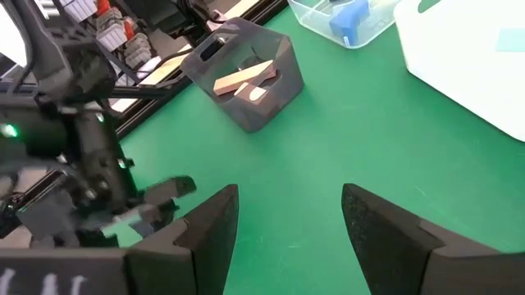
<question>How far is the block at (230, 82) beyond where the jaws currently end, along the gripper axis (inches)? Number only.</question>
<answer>15.3</answer>
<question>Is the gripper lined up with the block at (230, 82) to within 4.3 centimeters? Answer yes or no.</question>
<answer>no</answer>
